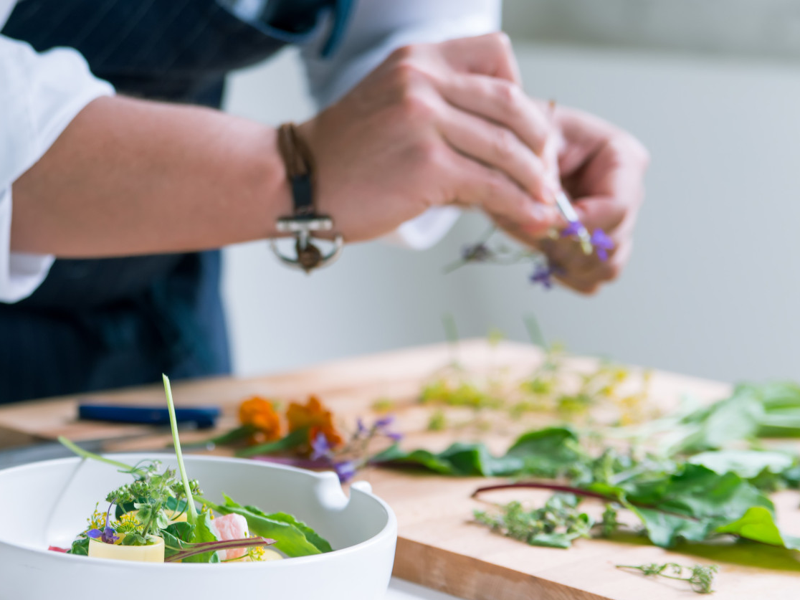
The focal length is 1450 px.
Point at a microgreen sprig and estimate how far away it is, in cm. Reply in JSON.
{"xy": [681, 573], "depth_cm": 70.3}
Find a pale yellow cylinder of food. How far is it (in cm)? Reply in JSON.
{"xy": [127, 552], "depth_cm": 58.3}
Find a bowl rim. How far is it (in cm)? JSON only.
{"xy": [170, 568], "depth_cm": 56.3}
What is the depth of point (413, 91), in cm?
89.7
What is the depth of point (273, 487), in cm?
70.3
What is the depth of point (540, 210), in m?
0.947
